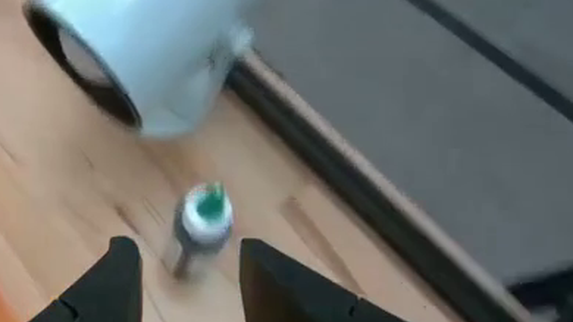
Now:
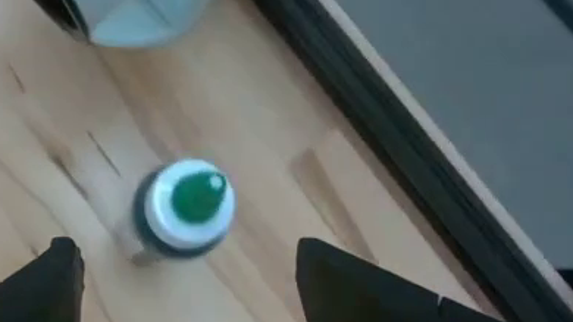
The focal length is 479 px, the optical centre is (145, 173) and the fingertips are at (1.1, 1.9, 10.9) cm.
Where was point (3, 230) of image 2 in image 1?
[86, 259]
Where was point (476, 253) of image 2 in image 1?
[428, 269]
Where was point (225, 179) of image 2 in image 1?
[224, 193]
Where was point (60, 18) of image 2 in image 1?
[119, 119]
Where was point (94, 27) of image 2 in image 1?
[144, 122]
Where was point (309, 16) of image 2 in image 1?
[280, 110]
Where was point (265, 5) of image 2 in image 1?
[252, 104]
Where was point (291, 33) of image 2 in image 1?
[271, 121]
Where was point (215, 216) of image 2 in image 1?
[221, 216]
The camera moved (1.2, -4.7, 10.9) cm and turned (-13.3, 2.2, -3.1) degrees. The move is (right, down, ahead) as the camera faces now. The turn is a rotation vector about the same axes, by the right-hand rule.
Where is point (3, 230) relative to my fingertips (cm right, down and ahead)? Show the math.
Match in image 1: (86, 259)
Lens distortion: small
Without the rotation = (86, 259) rotated by (13.3, -2.2, 3.1) degrees = (67, 143)
Disparity in y = 143 − 230 = -87 px
Pixels from centre = 143 − 173 = -30 px
Depth = (focal length × move down − pixels from centre × move ahead) ÷ disparity = (479 × (-4.7) − (-30) × 10.9) ÷ (-87) = (-2251.3 − (-327)) ÷ (-87) = -1924.3 ÷ (-87) = 22.1 cm
Right of the camera = (x − centre x) × depth ÷ focal length = (3 − 145) × 22.1 ÷ 479 = -6.6 cm
Down from the camera = (y − centre y) × depth ÷ focal length = (230 − 173) × 22.1 ÷ 479 = 2.6 cm
From the fingertips = (right, down, depth) − fingertips = (-6.6, 2.6, 22.1) − (1.1, 1.9, 10.9) = (-7.7, 0.7, 11.2) cm
Is that point where the fingertips would close? no
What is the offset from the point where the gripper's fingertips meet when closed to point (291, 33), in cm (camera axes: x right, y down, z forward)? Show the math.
Match in image 1: (271, 121)
Lens distortion: small
Without the rotation = (271, 121) rotated by (13.3, -2.2, 3.1) degrees = (263, 11)
Disparity in x = 263 − 291 = -28 px
Pixels from centre = 263 − 145 = 118 px
Depth = (focal length × move right − pixels from centre × move ahead) ÷ disparity = (479 × 1.2 − 118 × 10.9) ÷ (-28) = (574.8 − 1286.2) ÷ (-28) = -711.4 ÷ (-28) = 25.4 cm
Right of the camera = (x − centre x) × depth ÷ focal length = (291 − 145) × 25.4 ÷ 479 = 7.7 cm
Down from the camera = (y − centre y) × depth ÷ focal length = (33 − 173) × 25.4 ÷ 479 = -7.4 cm
From the fingertips = (right, down, depth) − fingertips = (7.7, -7.4, 25.4) − (1.1, 1.9, 10.9) = (6.6, -9.3, 14.5) cm
Is that point where the fingertips would close? no
